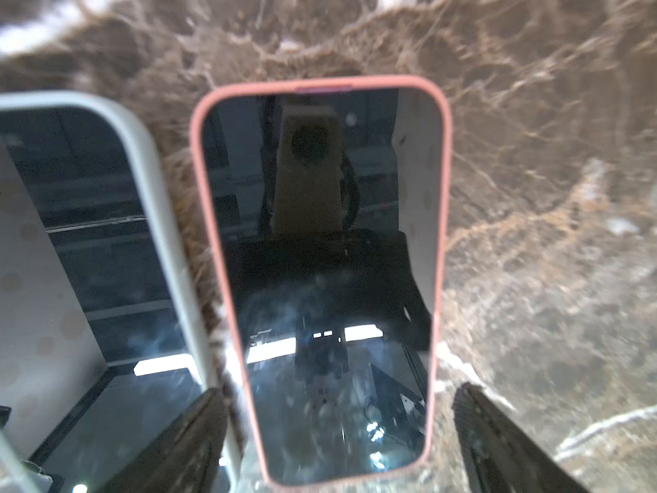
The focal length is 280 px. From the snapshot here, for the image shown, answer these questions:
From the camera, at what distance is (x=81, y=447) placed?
106 mm

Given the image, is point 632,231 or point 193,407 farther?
point 632,231

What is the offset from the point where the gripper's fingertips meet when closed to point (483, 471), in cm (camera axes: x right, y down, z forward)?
(4.2, 1.1, -1.7)

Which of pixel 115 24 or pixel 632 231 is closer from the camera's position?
pixel 115 24

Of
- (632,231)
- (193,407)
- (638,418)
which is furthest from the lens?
(638,418)

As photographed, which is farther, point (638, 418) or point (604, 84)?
point (638, 418)

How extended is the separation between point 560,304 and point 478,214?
6.1 centimetres

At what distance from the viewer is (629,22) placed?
3.33 inches

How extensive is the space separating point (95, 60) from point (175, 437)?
0.096 m

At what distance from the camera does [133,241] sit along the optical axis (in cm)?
8.2

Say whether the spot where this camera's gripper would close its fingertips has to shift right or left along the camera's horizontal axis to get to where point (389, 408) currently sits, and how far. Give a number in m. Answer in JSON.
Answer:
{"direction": "right", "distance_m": 0.022}

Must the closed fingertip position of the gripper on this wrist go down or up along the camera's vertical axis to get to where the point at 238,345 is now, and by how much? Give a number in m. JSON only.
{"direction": "up", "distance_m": 0.018}

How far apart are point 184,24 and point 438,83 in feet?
0.246

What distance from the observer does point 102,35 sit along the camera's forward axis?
0.248 feet

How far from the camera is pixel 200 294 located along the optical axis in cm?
10.1

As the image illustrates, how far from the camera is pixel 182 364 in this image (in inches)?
3.80

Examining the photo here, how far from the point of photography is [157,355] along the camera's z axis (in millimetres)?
95

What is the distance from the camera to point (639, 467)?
16.1 cm

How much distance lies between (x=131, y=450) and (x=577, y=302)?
0.192 m

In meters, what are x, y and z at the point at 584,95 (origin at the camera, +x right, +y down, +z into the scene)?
(0.089, -0.049, 0.090)

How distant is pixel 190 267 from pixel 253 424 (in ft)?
0.204

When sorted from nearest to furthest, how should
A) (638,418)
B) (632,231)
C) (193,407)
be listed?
(193,407)
(632,231)
(638,418)

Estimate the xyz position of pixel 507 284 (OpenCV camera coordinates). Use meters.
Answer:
(0.075, 0.015, 0.111)

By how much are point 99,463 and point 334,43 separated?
0.162 metres

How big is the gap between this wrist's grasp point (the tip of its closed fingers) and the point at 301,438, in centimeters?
3.4

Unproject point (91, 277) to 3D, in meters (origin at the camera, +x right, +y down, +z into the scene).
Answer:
(-0.070, 0.009, 0.085)

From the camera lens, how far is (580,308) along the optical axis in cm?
11.9
